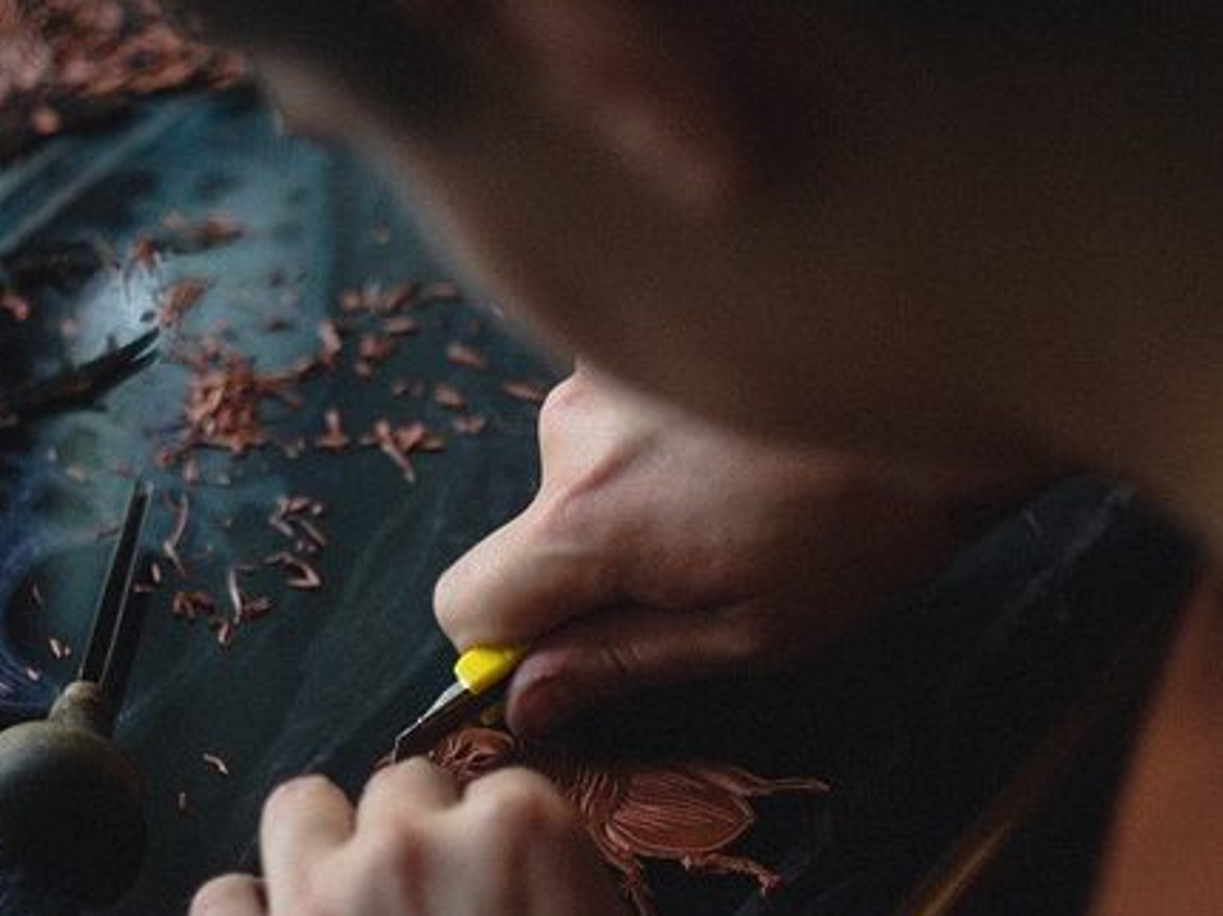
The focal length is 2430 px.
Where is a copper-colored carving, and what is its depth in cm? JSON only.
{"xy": [641, 806], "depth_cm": 57.6}
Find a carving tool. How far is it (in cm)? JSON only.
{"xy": [75, 758], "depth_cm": 57.0}
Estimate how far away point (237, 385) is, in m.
0.70
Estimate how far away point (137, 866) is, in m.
0.58
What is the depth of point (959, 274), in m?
0.42
